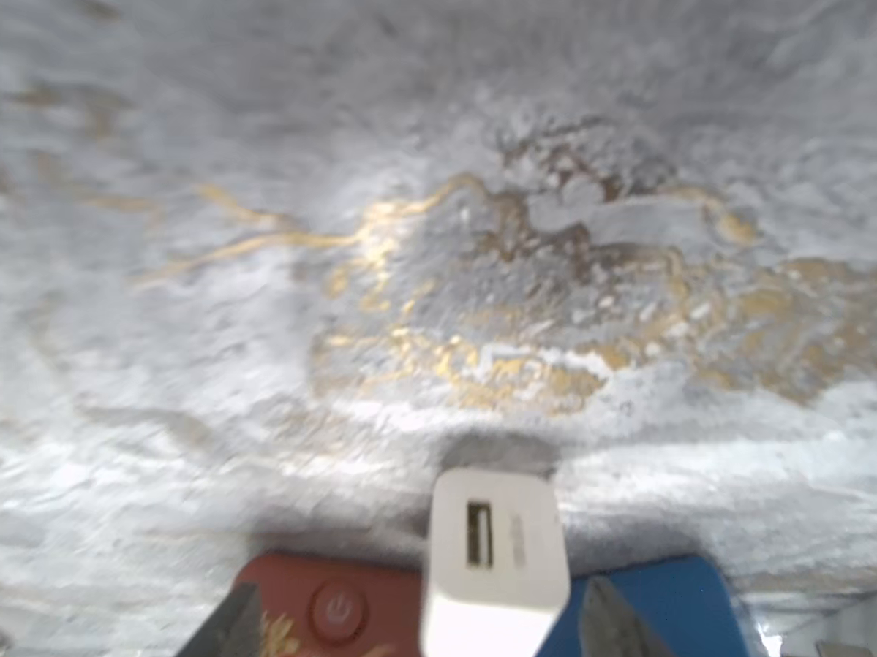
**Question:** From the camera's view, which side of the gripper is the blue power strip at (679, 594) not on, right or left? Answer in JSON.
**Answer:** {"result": "left"}

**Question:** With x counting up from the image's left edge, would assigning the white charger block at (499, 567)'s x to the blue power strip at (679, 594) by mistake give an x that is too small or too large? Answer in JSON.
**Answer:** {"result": "too small"}

